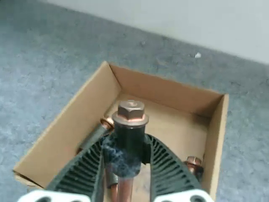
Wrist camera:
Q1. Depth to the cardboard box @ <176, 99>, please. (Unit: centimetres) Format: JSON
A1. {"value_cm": 24.0}

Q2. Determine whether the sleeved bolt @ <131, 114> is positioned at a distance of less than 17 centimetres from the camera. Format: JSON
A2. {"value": true}

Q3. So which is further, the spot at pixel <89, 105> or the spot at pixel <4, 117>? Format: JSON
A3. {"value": "spot at pixel <4, 117>"}

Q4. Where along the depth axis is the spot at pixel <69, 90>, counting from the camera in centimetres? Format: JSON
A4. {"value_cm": 28.5}

